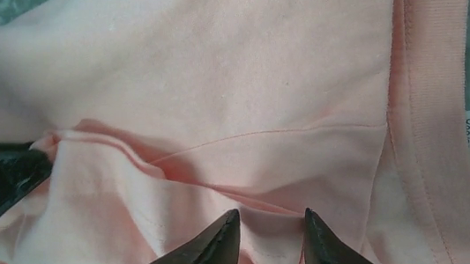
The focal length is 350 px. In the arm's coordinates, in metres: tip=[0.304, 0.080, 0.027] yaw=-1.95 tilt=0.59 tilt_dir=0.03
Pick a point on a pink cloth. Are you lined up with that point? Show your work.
Pink cloth: at (194, 92)
Going straight down, the gripper lands at: (274, 214)
Offset right in the picture ≈ -0.031 m
Offset up in the picture ≈ 0.053 m
Picture right, in the arm's axes = (cos(yaw), sin(yaw)) = (cos(-1.95), sin(-1.95)) = (-0.370, -0.929)
Picture up, in the arm's axes = (-sin(yaw), cos(yaw)) = (0.929, -0.370)
Move = offset right × picture right + offset up × picture up = -0.031 × (-0.370, -0.929) + 0.053 × (0.929, -0.370) = (0.061, 0.009) m
Goal = tip + move = (0.304, 0.080) + (0.061, 0.009) = (0.365, 0.089) m
Length of the move = √(0.061² + 0.009²) = 0.062 m
Lined up (within 0.02 m)? 0.062 ≥ 0.02, so no
